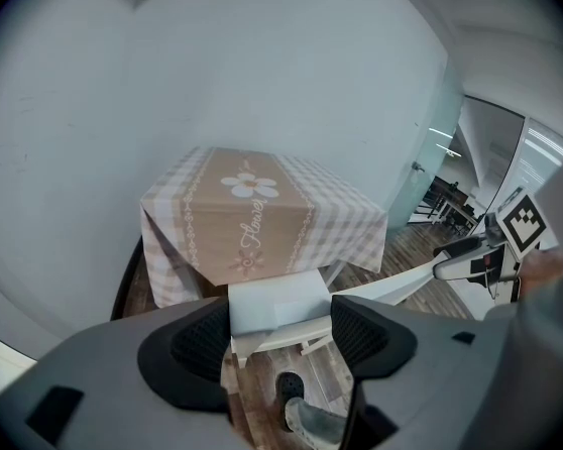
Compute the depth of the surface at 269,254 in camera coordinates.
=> 46.6 cm.
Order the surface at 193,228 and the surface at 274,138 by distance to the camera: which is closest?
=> The surface at 193,228.
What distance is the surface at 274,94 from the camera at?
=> 64.0 cm.
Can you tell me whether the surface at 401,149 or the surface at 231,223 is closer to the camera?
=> The surface at 231,223.
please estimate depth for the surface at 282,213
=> 38.9 cm.
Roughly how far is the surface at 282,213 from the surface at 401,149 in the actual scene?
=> 150.7 cm.
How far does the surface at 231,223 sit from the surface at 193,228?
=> 9.3 cm.
